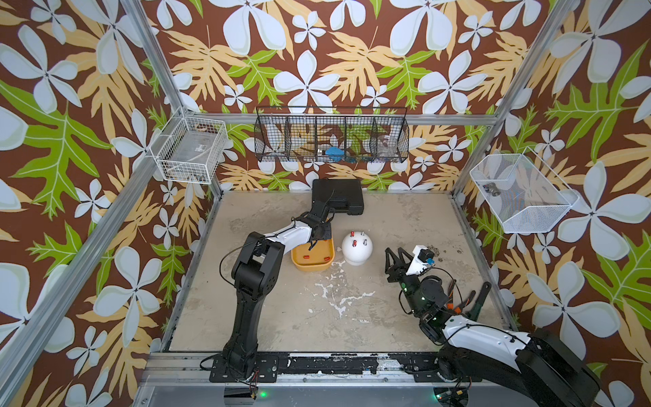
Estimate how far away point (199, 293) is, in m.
0.915
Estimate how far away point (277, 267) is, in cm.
57.9
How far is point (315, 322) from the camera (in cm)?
84.9
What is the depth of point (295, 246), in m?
0.690
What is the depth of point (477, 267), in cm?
99.3
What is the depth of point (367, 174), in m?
1.181
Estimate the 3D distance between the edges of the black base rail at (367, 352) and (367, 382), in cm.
7.9
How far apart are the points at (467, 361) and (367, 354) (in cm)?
28.8
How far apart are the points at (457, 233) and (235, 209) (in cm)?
100.9
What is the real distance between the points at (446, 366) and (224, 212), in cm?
102.1
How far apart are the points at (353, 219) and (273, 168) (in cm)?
44.2
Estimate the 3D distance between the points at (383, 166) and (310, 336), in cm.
78.2
